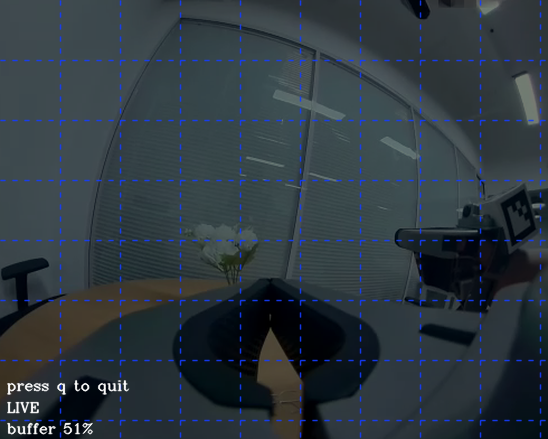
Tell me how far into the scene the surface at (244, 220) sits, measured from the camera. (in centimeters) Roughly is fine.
The camera is 83 cm from the surface at (244, 220).
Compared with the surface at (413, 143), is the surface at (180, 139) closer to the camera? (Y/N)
Y.
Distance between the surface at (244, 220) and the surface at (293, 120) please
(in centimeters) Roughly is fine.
Roughly 63 cm.
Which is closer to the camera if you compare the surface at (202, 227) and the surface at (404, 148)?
The surface at (202, 227), by the look of it.
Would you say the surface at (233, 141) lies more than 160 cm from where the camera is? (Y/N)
N.
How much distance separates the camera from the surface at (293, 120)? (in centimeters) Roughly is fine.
The camera is 87 cm from the surface at (293, 120).
